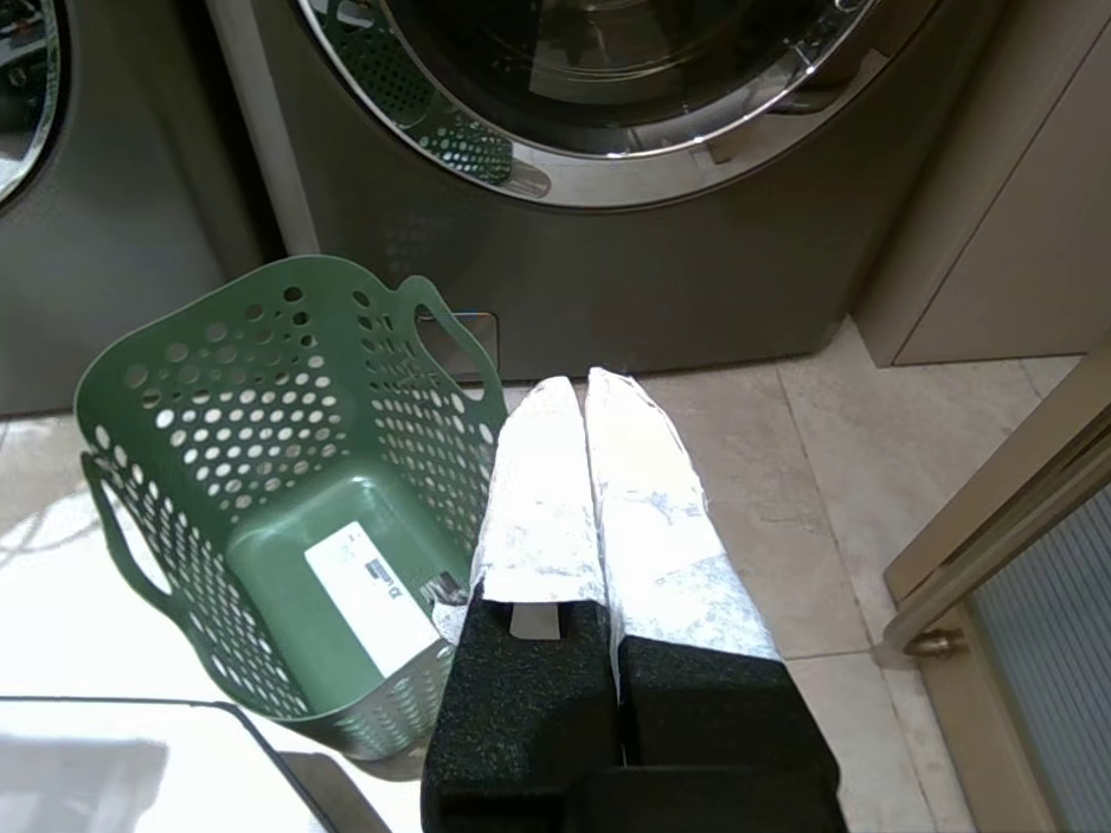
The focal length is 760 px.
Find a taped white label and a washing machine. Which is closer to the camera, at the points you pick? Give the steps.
Taped white label: pixel (391, 626), depth ≈ 78.8 cm
Washing machine: pixel (1, 170), depth ≈ 66.2 cm
Comparison: 66.2 < 78.8
Answer: washing machine
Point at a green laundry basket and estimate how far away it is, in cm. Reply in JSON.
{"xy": [291, 454], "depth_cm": 82.5}
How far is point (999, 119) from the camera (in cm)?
70.7
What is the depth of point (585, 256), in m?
0.792
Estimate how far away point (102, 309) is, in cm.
80.7
